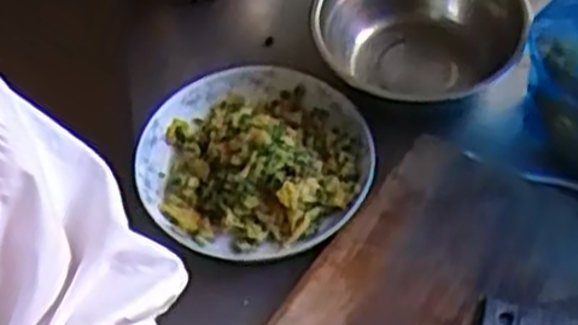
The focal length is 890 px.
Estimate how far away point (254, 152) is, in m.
0.72
